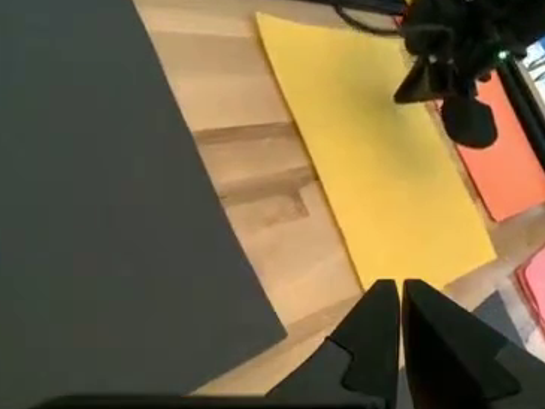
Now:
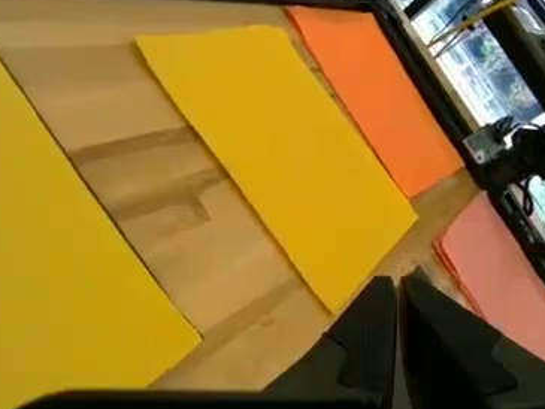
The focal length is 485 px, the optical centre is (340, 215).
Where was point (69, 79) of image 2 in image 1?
[198, 66]
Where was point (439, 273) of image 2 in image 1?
[518, 303]
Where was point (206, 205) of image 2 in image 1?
[305, 200]
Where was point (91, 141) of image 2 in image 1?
[212, 125]
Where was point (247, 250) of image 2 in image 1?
[338, 250]
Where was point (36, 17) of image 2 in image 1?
[176, 5]
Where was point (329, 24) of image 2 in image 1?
hidden
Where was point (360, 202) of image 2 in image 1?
[449, 219]
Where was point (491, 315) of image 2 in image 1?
out of view
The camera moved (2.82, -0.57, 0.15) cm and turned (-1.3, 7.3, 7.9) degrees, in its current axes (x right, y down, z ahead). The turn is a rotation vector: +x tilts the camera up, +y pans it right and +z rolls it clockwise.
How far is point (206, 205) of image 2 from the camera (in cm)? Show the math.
Same point in image 1: (305, 200)
Lens distortion: small
Corrected for the turn = (305, 200) rotated by (1.3, -7.3, -7.9) degrees = (240, 198)
Parallax in x = 240 - 206 = 34 px
Pixels from centre = 240 - 340 = -100 px
Depth = (focal length × move right - pixels from centre × move ahead) / parallax = (485 × 2.82 - (-100) × 0.15) / 34 = (1367.7 - (-15)) / 34 = 1382.7 / 34 = 40.7 cm
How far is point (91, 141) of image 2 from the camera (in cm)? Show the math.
Same point in image 1: (212, 125)
Lens distortion: small
Corrected for the turn = (212, 125) rotated by (1.3, -7.3, -7.9) degrees = (130, 133)
Parallax in x = 130 - 91 = 39 px
Pixels from centre = 130 - 340 = -210 px
Depth = (focal length × move right - pixels from centre × move ahead) / parallax = (485 × 2.82 - (-210) × 0.15) / 39 = (1367.7 - (-31.5)) / 39 = 1399.2 / 39 = 35.9 cm
